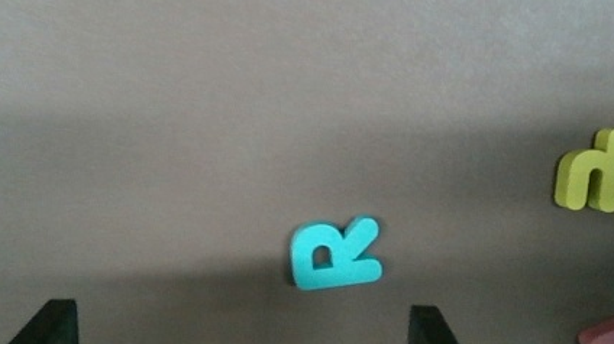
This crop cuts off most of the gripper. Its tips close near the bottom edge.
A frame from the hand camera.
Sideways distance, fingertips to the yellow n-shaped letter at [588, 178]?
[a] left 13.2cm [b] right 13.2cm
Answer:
b
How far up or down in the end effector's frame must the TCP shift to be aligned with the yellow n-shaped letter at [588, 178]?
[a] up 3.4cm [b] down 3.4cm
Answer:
a
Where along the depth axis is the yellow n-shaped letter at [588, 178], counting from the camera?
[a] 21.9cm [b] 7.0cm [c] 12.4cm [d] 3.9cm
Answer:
a
